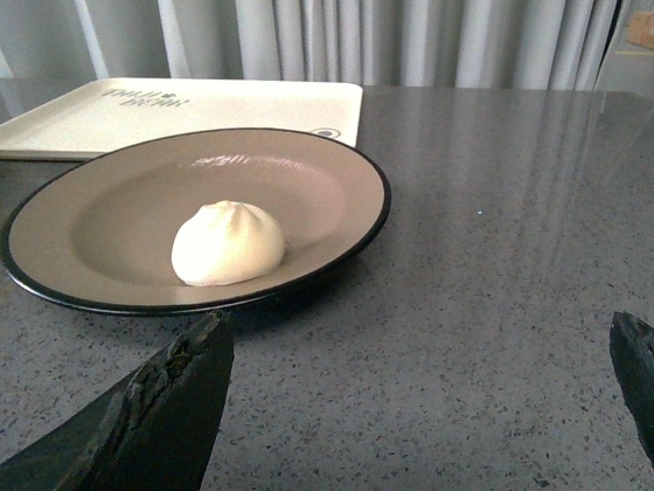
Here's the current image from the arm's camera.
Which way should someone move the black-rimmed beige plate located at (x=87, y=243) so it appears centred left-to-right in the photo, with the camera unchanged? right
To put the black-rimmed beige plate located at (x=87, y=243) where the small cream-white bun is, should it go right or left in the photo? right
If the gripper were moved 9 cm forward, would its fingertips stop short of the black-rimmed beige plate located at (x=87, y=243)? Answer yes or no. yes
